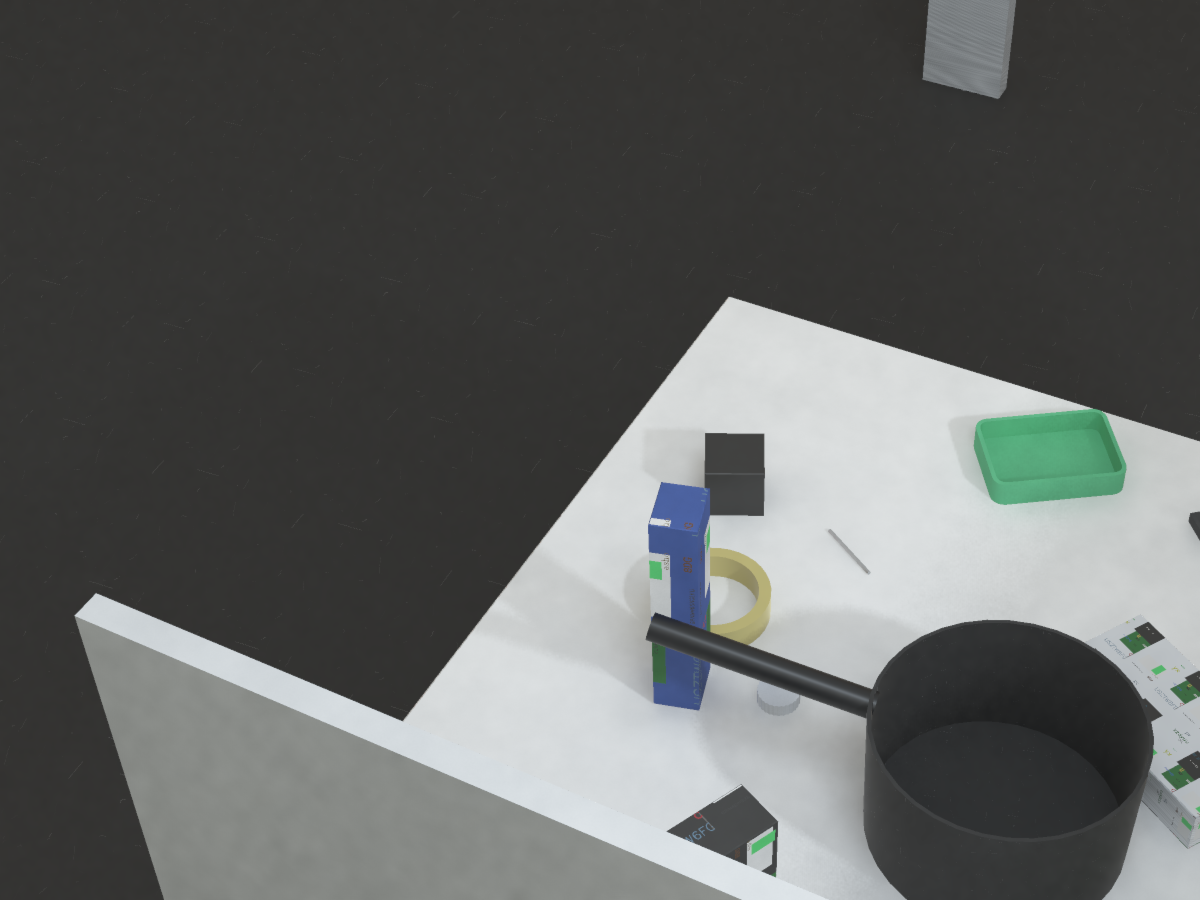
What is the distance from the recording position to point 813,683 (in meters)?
1.501

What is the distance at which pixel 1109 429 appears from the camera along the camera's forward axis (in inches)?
71.70

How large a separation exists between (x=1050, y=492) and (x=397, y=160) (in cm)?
175.8

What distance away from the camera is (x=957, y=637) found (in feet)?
5.082

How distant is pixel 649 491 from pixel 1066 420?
375mm

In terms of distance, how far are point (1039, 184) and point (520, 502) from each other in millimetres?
1024

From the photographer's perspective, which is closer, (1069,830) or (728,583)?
(1069,830)

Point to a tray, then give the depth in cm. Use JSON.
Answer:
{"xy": [1049, 456], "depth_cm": 182.9}

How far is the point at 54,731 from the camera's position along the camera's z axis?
249.5 cm

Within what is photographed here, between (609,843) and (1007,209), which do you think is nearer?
(609,843)

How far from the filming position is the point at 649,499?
5.950ft

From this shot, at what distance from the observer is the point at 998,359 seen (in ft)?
9.567

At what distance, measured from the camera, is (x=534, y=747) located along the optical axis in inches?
63.80

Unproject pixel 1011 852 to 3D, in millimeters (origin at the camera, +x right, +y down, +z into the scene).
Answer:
(278, 272, 1410)

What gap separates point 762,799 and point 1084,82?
212.7cm

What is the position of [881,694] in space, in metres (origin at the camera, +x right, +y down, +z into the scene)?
(0.205, 0.178, 1.522)

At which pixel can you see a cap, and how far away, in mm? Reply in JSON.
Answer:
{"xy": [776, 699], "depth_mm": 1631}

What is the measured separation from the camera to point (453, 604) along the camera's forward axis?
2.619 meters

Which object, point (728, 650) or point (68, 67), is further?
point (68, 67)
